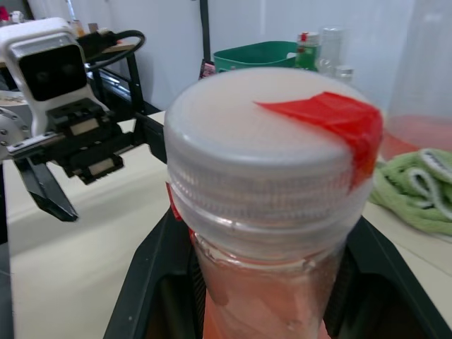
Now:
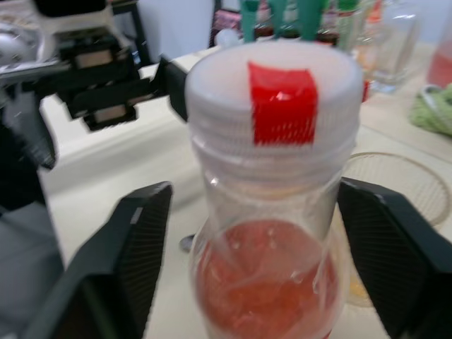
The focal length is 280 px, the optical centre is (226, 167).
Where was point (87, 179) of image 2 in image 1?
[53, 238]
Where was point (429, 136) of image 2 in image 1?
[372, 208]
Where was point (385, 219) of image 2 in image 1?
on the gripper
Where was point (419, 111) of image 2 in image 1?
hidden
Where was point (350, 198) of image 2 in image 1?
on the gripper
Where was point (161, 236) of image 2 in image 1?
on the gripper
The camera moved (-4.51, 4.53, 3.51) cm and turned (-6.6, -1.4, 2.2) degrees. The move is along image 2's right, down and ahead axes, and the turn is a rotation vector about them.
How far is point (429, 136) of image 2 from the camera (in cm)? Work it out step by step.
Match in image 1: (372, 208)
Lens distortion: small
Corrected for the turn = (372, 208) rotated by (6.6, 1.4, -2.2) degrees = (380, 170)
Shift in x = 380 - 429 = -49 px
Pixels from centre = 380 - 226 = 154 px
Depth = (focal length · move right - pixels from centre · move ahead) / shift = (280 · (-4.51) - 154 · 3.51) / (-49) = (-1262.8 - 540.54) / (-49) = -1803.34 / (-49) = 36.8 cm
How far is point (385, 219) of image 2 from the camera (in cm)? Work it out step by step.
Match in image 1: it moves with the camera, so can't triangulate
Depth by eye ≈ 6.8 cm
